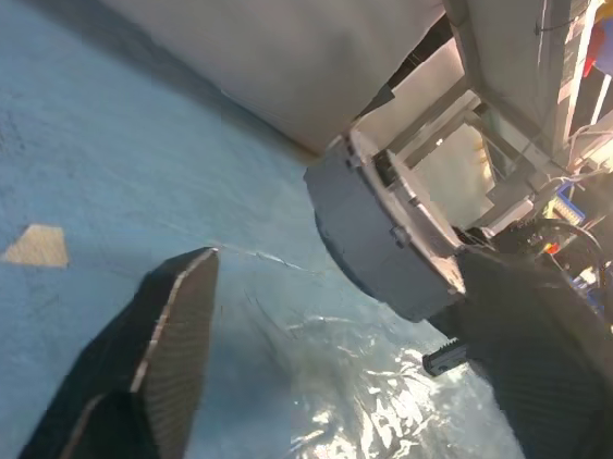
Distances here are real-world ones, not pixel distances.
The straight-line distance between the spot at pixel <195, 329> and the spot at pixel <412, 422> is 32.1cm.
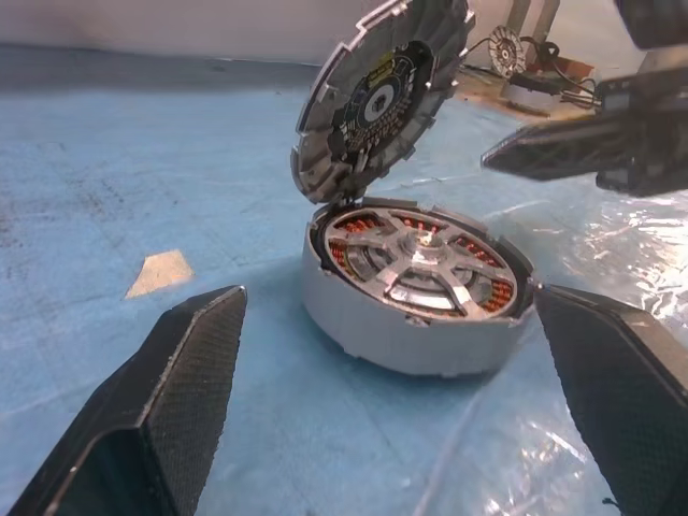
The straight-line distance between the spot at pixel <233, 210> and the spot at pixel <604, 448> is 20.0cm.
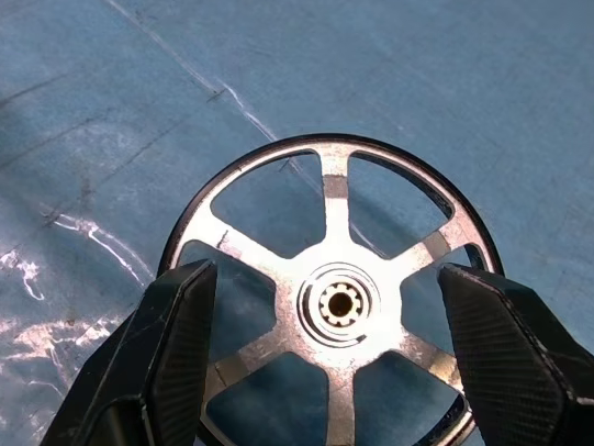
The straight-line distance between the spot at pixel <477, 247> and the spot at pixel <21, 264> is 12.3cm.
